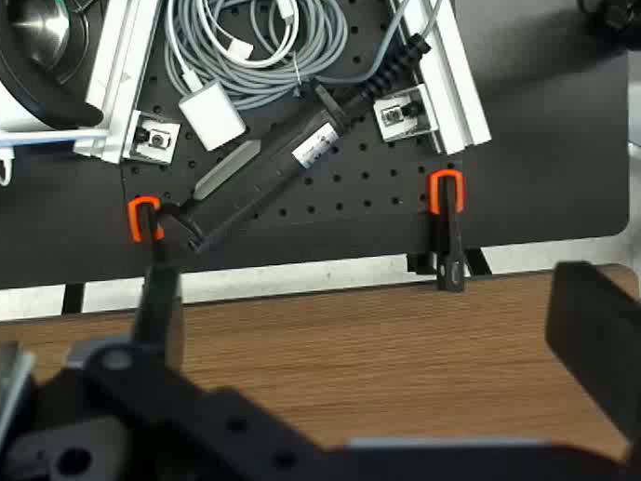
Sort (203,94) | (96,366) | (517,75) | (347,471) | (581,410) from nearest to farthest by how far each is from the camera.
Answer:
1. (347,471)
2. (96,366)
3. (203,94)
4. (517,75)
5. (581,410)

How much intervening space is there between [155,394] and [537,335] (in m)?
0.63

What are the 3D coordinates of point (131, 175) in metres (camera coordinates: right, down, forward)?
(-0.172, -0.059, 0.607)

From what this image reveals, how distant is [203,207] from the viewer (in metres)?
0.58

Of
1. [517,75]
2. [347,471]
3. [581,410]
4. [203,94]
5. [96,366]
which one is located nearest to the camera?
[347,471]

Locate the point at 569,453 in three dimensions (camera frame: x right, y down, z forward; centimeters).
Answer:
(3.4, 3.0, 10.0)

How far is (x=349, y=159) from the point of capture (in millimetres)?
627

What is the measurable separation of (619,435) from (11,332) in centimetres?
59.8

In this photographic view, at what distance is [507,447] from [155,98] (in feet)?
1.79

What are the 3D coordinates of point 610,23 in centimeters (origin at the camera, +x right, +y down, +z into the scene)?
(24.5, -18.5, 59.9)

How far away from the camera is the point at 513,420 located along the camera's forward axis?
2.278 feet

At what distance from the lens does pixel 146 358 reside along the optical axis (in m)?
0.11

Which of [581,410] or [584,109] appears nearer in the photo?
[584,109]

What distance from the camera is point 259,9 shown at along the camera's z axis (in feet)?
1.92

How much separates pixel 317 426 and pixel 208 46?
37.2cm

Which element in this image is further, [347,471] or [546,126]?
[546,126]

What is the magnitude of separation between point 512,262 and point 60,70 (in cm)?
85.5

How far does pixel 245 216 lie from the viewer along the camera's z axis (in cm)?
59.4

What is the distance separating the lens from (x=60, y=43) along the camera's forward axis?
1.836 ft

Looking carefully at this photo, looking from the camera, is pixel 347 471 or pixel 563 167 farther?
pixel 563 167

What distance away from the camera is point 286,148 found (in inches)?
22.83

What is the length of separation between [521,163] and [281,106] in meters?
0.23

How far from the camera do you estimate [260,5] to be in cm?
58.5
